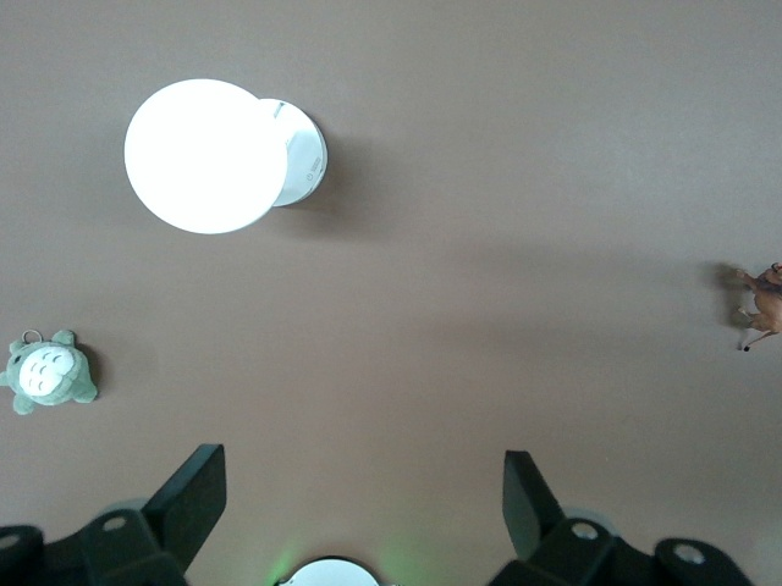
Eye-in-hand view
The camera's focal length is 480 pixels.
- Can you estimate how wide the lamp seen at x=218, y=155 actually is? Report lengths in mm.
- approx. 114 mm
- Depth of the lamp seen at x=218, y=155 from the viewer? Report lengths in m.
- approx. 0.352 m
